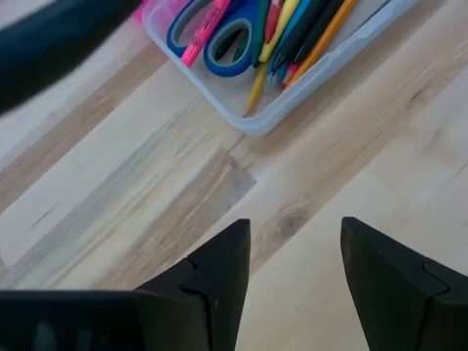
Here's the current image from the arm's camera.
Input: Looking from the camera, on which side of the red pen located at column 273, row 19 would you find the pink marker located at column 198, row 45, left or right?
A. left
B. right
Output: A
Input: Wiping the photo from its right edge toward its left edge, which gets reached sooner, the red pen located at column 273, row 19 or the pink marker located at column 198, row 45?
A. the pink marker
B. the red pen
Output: B
